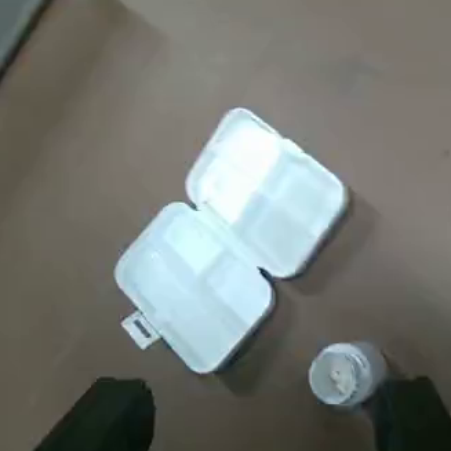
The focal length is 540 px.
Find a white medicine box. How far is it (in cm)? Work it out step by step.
Location: (269, 203)
Opposite edges: (160, 334), (298, 146)
Size in pixels = sqrt((298 - 160)**2 + (334 - 146)**2) = 233 px
Actual size ~ 15.4 cm
Depth = focal length * actual size / size in pixels = 540 * 15.4 / 233 = 35.7 cm
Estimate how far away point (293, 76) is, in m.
0.377
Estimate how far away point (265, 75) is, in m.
0.387
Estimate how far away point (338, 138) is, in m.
0.355
